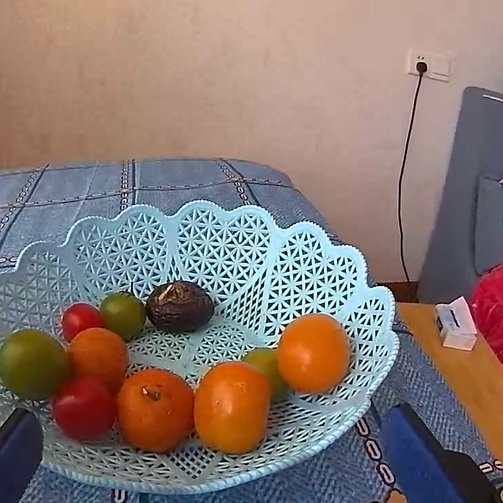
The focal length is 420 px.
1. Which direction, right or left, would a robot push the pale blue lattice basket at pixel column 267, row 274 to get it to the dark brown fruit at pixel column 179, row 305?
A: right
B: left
B
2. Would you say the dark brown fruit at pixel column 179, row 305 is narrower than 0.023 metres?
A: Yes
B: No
B
